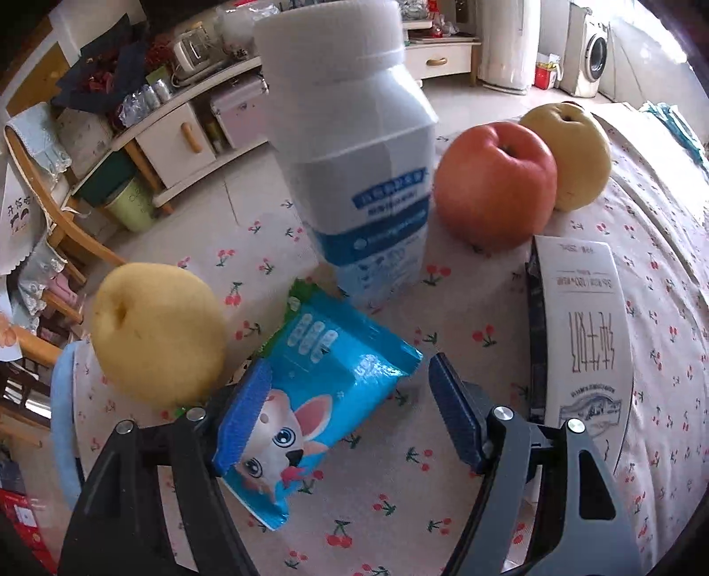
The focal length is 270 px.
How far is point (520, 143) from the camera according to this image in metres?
0.109

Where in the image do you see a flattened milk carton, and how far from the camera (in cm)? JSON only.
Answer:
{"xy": [581, 328], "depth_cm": 9.3}

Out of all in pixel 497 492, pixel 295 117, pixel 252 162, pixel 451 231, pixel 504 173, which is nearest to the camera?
pixel 497 492

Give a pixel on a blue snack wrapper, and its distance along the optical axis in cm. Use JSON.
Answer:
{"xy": [327, 368], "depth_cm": 11.3}

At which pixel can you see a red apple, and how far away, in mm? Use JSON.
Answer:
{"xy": [492, 186], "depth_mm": 115}

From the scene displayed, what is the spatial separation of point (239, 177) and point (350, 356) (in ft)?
3.603

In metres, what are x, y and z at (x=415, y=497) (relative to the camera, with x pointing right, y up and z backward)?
(0.031, -0.098, -0.098)

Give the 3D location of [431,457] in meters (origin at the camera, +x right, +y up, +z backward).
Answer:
(0.038, -0.079, -0.107)

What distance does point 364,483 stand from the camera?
10.6 centimetres

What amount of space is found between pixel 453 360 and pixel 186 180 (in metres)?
1.146

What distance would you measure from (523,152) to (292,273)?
15.4cm

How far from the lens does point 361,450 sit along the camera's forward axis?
0.375 ft

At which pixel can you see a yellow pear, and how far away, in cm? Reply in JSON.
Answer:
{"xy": [154, 328], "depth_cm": 9.2}

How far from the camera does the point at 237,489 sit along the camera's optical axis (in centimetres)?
8.5

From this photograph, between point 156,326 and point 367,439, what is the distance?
10.9cm

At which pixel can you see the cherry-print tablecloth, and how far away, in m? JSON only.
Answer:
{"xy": [399, 501], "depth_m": 0.098}

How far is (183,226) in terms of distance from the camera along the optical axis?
3.003 feet

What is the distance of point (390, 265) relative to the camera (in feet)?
0.381

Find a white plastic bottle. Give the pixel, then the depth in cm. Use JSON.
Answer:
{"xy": [355, 155], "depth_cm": 6.8}

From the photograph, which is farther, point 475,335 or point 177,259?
point 177,259

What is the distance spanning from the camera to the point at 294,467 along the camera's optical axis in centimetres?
9.4

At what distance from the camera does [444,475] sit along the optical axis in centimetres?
10.1

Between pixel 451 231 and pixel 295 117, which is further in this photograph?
pixel 451 231
